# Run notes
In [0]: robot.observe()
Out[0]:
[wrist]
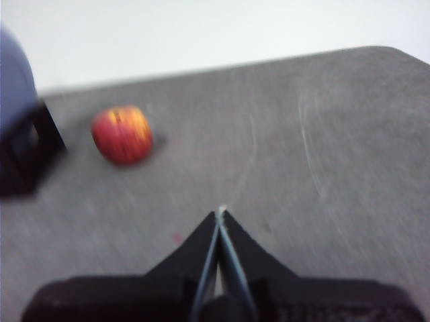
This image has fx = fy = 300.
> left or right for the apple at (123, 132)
left
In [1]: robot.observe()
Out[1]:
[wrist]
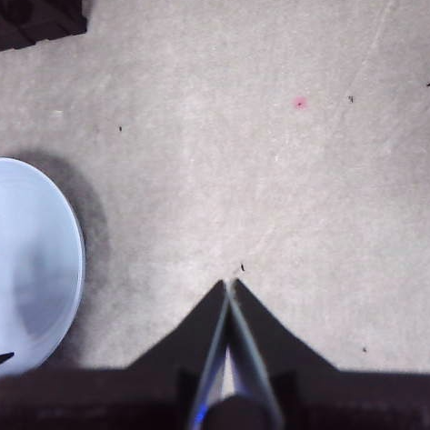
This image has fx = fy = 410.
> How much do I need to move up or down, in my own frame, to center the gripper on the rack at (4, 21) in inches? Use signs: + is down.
-3.8
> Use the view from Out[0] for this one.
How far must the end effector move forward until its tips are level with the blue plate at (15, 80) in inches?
11.3
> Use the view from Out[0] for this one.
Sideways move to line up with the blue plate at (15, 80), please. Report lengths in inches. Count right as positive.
-10.4
